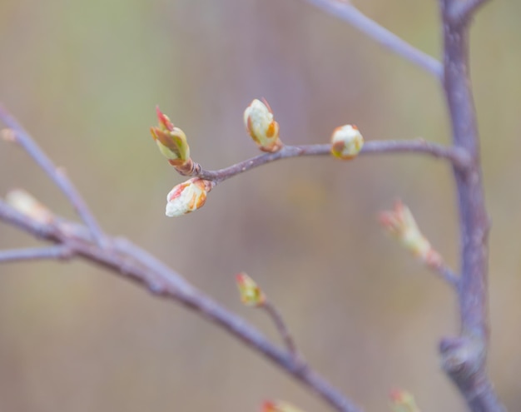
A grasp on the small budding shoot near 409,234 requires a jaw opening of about 0.5cm.
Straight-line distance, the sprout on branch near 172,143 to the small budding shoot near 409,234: 7.3cm.
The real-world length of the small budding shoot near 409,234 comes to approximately 1.6cm.
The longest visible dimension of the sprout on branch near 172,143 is 1.1cm.
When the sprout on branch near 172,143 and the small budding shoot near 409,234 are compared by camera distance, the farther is the small budding shoot.
